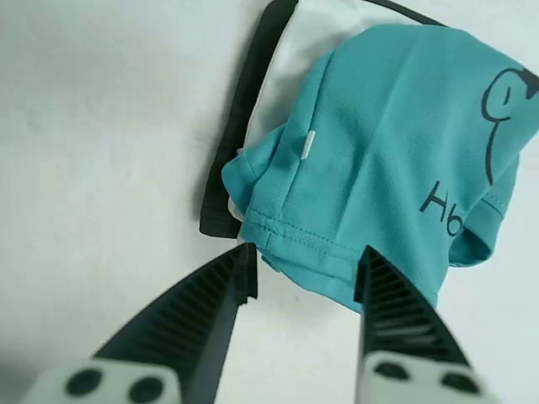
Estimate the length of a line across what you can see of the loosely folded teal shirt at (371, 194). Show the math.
Real span ~ 15.6 cm
Edges: (295, 281), (498, 52)
Apparent span = sqrt((498 - 295)**2 + (281 - 52)**2) = 306 px
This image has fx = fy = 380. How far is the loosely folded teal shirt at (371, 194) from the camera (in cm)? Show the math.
Depth = focal length * real span / apparent span = 380 * 15.6 / 306 = 19.4 cm
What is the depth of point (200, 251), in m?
0.260
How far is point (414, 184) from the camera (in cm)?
19.4
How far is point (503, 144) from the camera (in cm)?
20.2
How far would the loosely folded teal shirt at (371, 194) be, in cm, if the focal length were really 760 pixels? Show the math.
Depth = focal length * real span / apparent span = 760 * 15.6 / 306 = 38.7 cm
